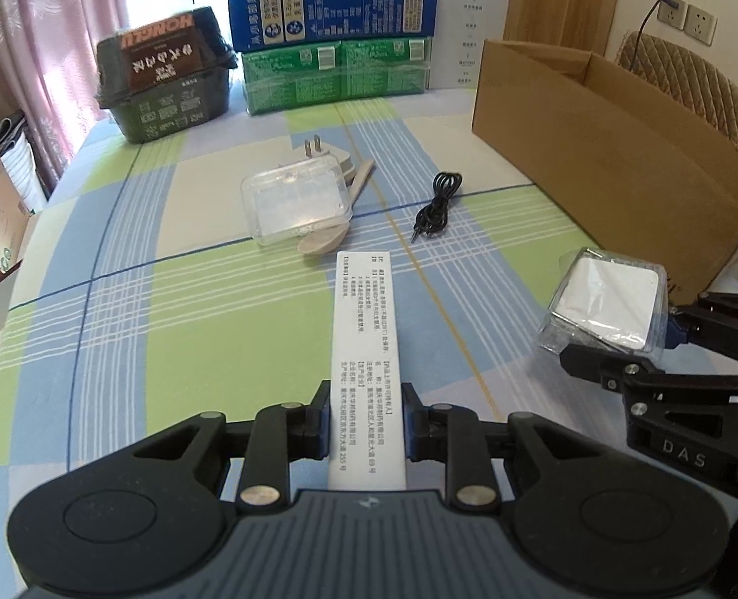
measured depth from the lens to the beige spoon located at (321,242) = 0.289 m
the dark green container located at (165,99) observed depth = 0.378 m
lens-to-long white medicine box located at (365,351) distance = 0.135 m
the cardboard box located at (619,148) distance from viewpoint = 0.234 m
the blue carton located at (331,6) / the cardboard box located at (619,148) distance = 0.374 m
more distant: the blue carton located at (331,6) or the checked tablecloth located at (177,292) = the blue carton
